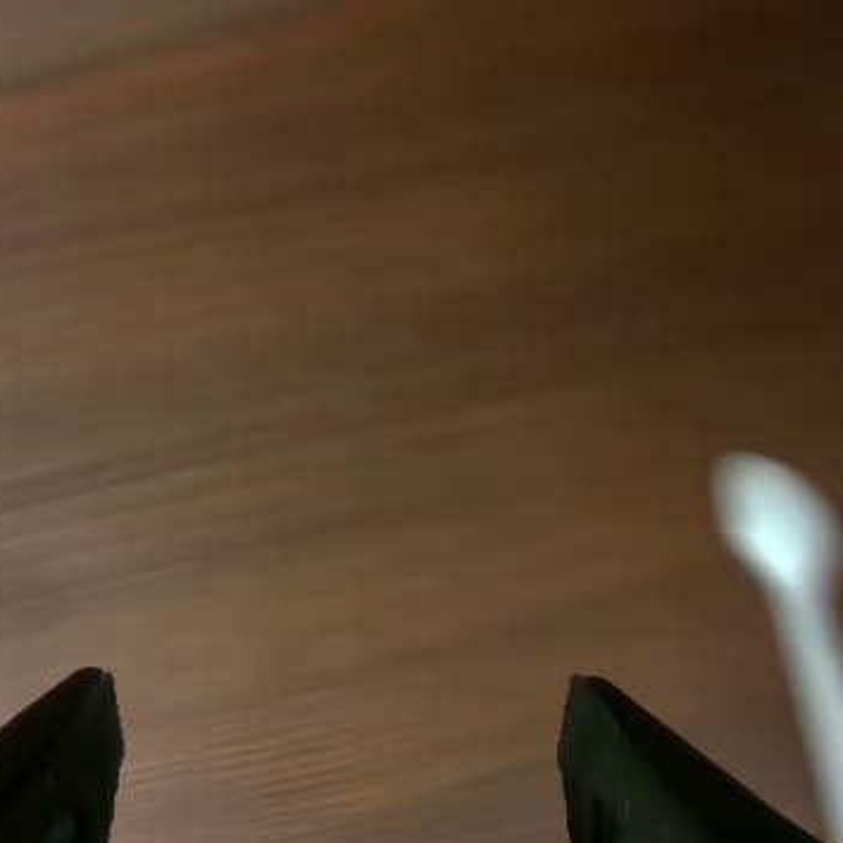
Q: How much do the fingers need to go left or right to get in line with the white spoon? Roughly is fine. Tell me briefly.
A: It comes to 0.17 m to the right.
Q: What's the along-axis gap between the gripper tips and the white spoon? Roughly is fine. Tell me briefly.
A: Roughly 0.19 m ahead of the tips.
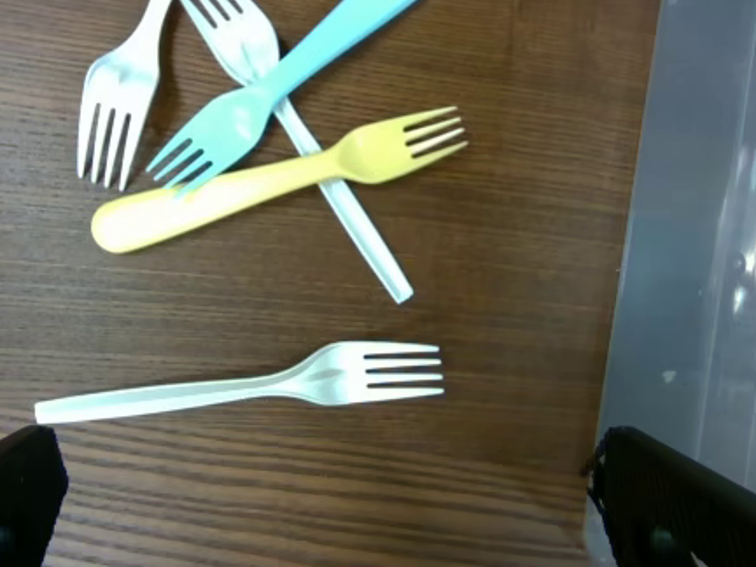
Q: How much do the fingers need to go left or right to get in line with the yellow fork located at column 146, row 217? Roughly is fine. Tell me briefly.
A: It comes to 0.08 m to the left.
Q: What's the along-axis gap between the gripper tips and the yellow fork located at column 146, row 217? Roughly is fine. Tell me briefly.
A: Roughly 0.14 m ahead of the tips.
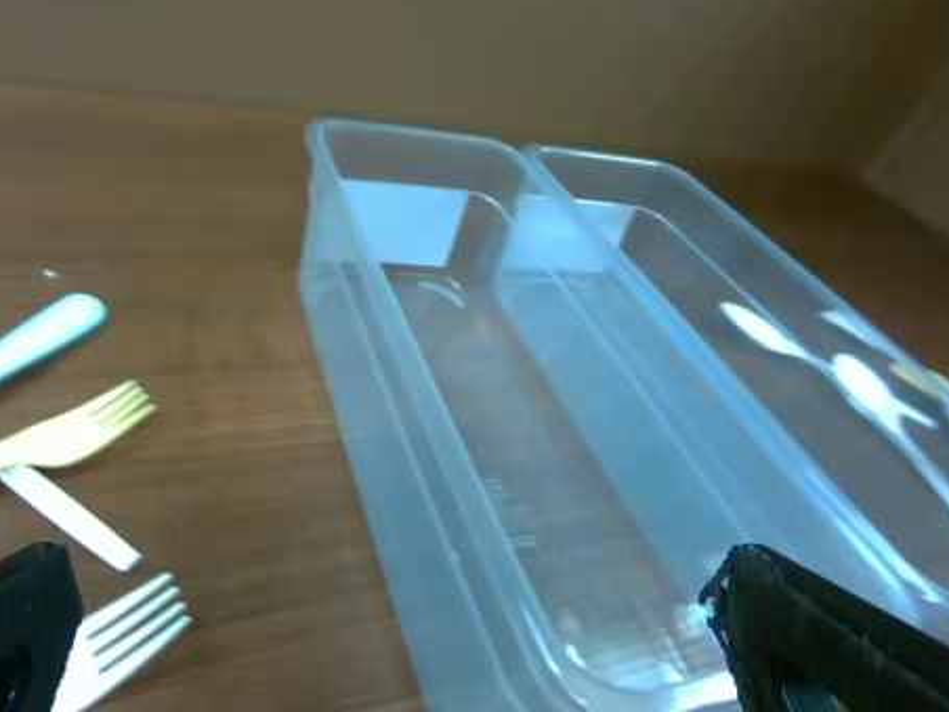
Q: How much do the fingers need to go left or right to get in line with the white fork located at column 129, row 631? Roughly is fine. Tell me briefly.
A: It comes to 0.09 m to the left.
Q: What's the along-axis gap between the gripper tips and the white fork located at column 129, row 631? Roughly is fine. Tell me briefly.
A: Roughly 0.09 m ahead of the tips.
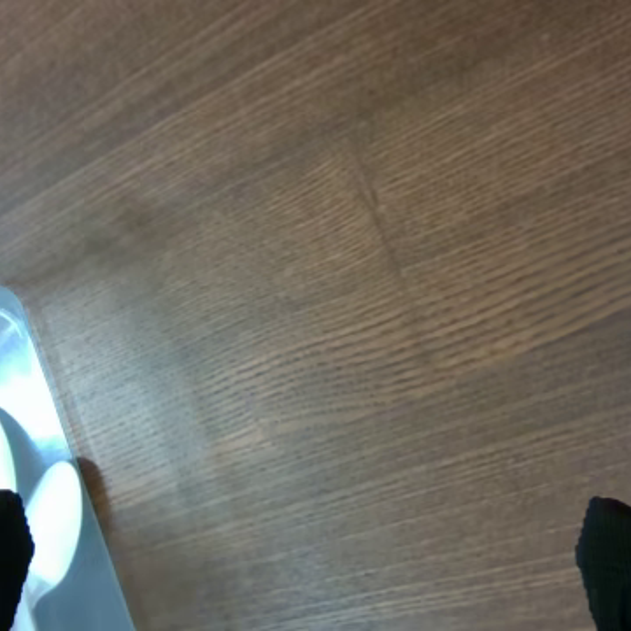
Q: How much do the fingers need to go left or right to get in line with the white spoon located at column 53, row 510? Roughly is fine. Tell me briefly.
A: It comes to 0.12 m to the left.
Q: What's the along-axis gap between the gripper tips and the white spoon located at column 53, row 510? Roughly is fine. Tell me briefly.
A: Roughly 0.13 m ahead of the tips.
